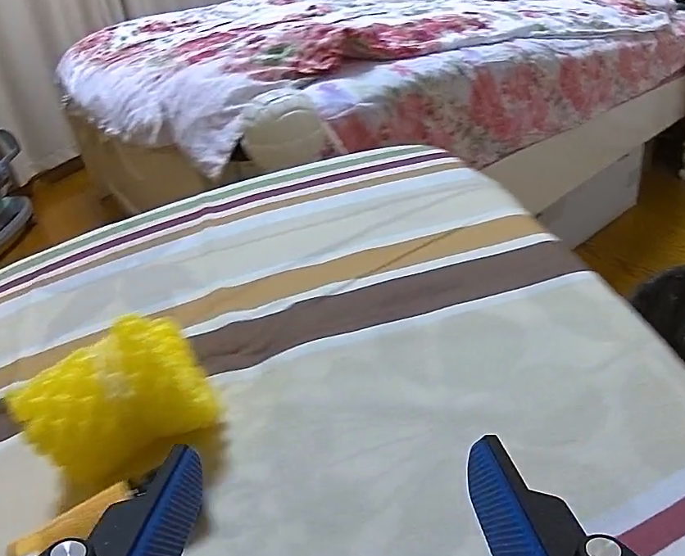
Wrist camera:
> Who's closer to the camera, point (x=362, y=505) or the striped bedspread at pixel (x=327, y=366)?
Point (x=362, y=505)
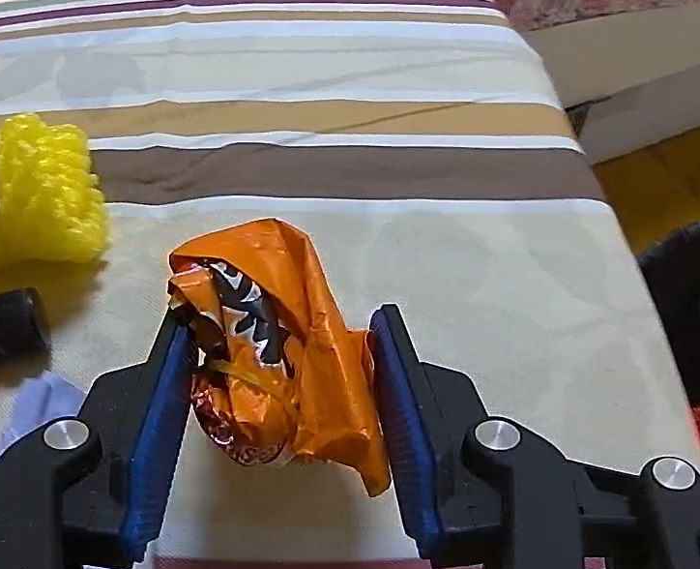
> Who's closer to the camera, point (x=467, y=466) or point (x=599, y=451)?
Point (x=467, y=466)
